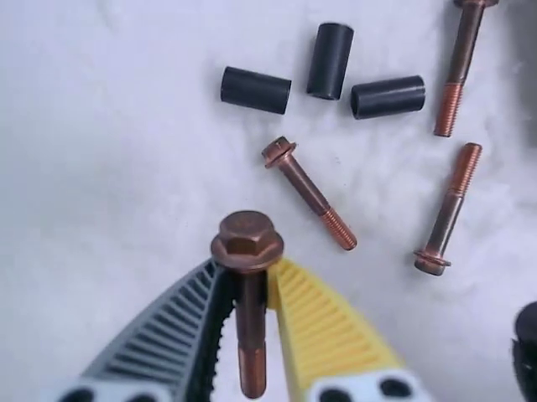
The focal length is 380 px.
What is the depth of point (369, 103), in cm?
19.0
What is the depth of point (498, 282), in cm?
22.1
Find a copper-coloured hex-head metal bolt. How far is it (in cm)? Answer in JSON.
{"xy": [277, 154], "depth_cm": 19.4}
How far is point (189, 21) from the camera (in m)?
0.20
